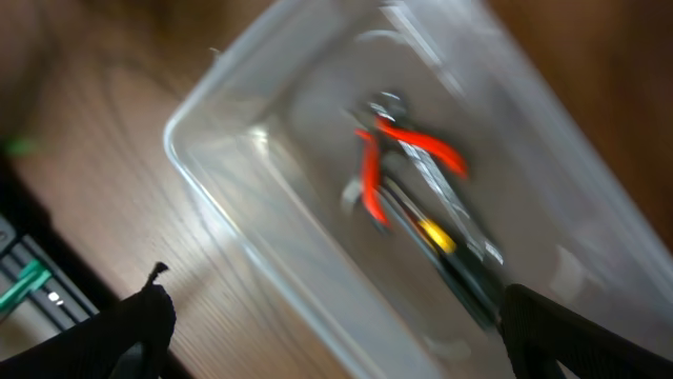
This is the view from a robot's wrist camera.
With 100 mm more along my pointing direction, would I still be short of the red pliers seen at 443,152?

yes

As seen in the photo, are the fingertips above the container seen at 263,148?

no

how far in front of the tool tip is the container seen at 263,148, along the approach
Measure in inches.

8.5 in

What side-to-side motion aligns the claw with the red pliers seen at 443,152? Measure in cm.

right by 8.7 cm

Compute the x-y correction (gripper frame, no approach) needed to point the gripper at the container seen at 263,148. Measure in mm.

left by 63 mm / down by 22 mm

